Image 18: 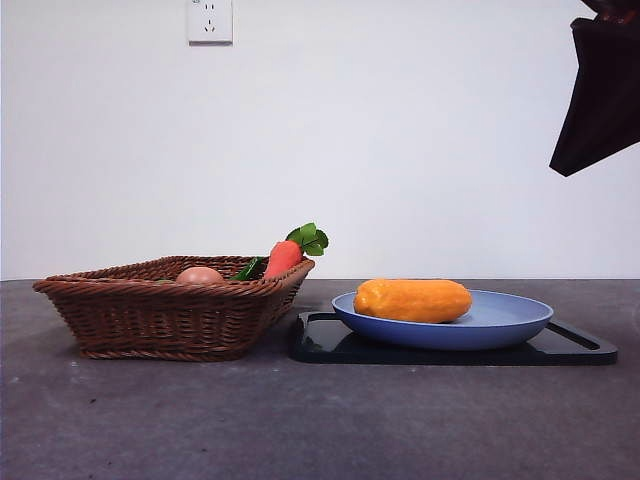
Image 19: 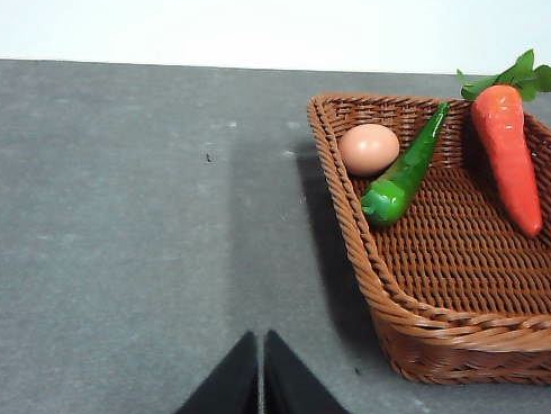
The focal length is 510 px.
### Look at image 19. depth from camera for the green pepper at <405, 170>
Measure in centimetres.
39.9 centimeters.

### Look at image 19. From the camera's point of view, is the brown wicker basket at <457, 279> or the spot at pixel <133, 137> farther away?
The spot at pixel <133, 137>.

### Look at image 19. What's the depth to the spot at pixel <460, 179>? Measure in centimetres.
46.0 centimeters.

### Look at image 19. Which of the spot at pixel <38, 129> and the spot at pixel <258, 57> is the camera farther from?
The spot at pixel <258, 57>.

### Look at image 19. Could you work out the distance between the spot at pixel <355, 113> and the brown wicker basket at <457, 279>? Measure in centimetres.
19.5 centimeters.

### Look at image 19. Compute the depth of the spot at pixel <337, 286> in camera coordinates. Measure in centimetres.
33.8 centimeters.

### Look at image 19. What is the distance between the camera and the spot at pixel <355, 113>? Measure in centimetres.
47.1 centimeters.

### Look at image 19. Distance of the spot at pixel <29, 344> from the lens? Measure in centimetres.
27.4 centimeters.

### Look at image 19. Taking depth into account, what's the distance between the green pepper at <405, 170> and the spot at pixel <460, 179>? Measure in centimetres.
8.8 centimeters.

